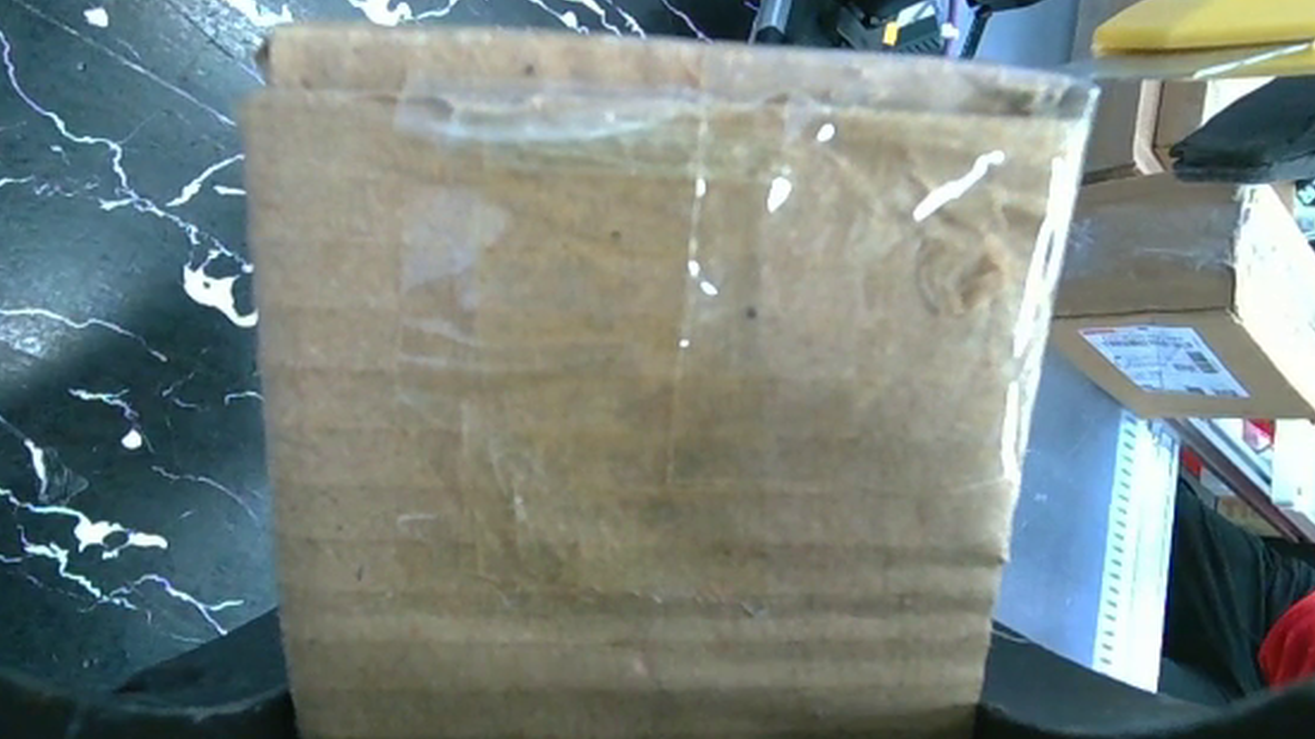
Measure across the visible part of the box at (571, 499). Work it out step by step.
Actual span ≈ 5.1 cm
Opposite edges: (273, 492), (1012, 510)
Span in the image = √((1012 − 273)² + (510 − 492)²) = 739 px
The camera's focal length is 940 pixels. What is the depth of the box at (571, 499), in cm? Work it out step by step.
Depth = focal length × actual span ÷ span in the image = 940 × 5.1 ÷ 739 = 6.5 cm
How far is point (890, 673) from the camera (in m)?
0.07
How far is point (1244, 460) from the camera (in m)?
0.88
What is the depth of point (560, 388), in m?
0.06
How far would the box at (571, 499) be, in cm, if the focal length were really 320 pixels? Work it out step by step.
Depth = focal length × actual span ÷ span in the image = 320 × 5.1 ÷ 739 = 2.2 cm
